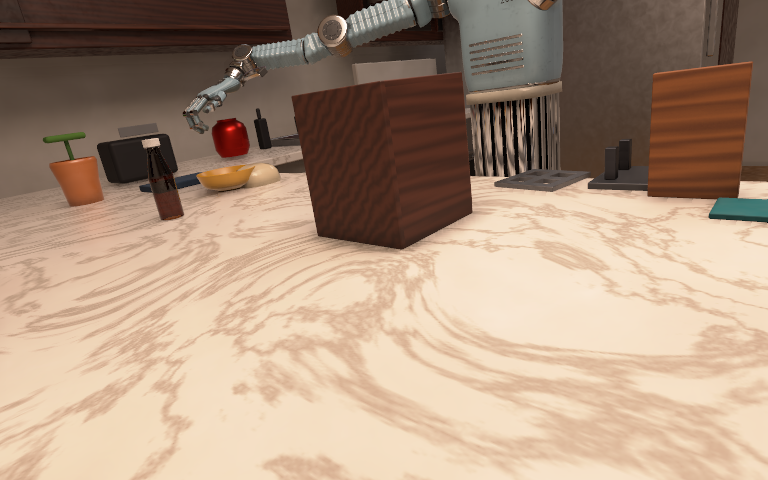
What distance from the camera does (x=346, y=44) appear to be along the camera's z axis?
51.05 inches

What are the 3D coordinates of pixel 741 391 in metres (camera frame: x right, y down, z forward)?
(0.222, 0.094, 0.279)

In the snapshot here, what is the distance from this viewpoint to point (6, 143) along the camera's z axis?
7.557ft

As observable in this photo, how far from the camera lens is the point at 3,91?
2.273 meters

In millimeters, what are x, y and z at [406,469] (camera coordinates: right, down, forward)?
(13, 131, 257)

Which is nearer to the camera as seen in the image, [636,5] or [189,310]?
[189,310]

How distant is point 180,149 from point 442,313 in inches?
116.68

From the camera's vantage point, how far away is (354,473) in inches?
10.21

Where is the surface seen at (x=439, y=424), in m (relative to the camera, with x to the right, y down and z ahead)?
(0.036, 0.118, 0.287)

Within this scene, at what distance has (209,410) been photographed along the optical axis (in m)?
0.334

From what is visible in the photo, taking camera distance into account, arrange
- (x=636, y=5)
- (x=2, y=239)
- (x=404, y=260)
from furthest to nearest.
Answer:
1. (x=636, y=5)
2. (x=2, y=239)
3. (x=404, y=260)

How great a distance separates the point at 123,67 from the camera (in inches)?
104.66

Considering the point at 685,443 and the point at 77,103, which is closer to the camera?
the point at 685,443

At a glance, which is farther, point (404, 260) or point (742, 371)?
point (404, 260)

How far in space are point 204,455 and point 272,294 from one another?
0.249 metres

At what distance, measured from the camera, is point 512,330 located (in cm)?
38.2

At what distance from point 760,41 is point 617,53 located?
192.3cm

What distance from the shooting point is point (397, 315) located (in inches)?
17.14

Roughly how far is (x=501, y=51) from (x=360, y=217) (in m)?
0.746

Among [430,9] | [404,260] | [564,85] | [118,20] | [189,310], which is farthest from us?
[564,85]

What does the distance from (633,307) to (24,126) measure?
2.943 m

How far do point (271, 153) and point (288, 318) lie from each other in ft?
6.821

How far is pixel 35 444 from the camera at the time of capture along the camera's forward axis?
32.4 cm
